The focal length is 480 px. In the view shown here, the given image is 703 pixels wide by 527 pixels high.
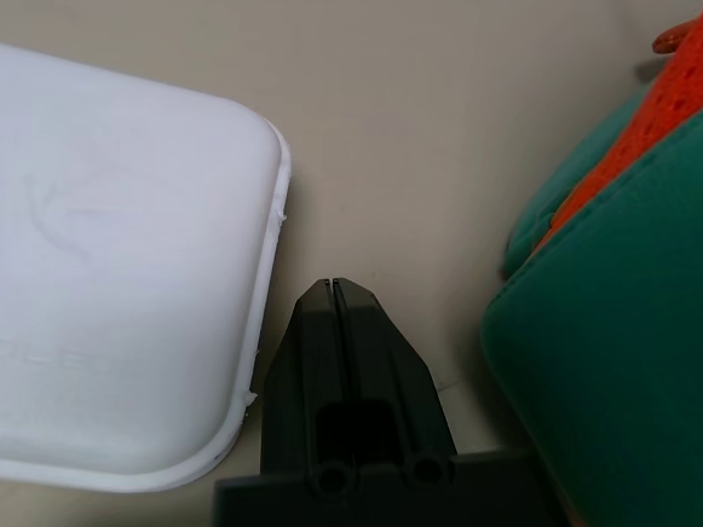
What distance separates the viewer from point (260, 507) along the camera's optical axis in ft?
0.210

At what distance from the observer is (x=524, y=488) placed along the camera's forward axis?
0.067 meters

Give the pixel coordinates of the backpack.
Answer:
(632,319)

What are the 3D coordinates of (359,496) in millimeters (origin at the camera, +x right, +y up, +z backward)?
(1, -33, -66)

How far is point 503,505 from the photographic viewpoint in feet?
0.214

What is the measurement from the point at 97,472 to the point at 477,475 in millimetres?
77

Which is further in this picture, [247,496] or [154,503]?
[154,503]

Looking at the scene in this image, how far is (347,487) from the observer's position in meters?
0.067

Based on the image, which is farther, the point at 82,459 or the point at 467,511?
the point at 82,459

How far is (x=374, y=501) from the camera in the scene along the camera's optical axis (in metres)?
0.065

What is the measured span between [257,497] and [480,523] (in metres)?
0.030

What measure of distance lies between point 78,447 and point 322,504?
6.2 cm

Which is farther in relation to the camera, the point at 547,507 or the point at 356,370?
the point at 356,370

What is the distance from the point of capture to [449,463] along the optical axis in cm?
7.1

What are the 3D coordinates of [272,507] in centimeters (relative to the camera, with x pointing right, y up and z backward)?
(-1.1, -3.3, -6.4)

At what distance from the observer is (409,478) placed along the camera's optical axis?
0.225ft

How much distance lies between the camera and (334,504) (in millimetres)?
65

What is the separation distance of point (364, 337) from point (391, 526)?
0.041 m
